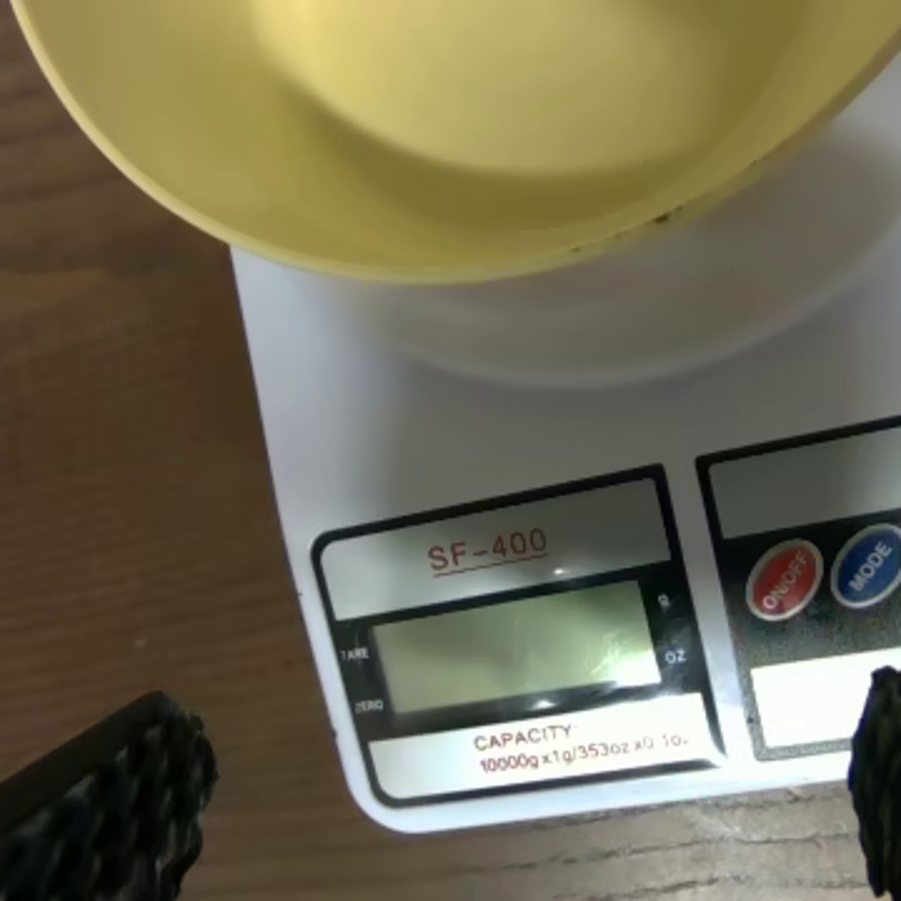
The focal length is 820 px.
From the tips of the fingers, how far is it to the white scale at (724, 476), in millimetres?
It's 65 millimetres.
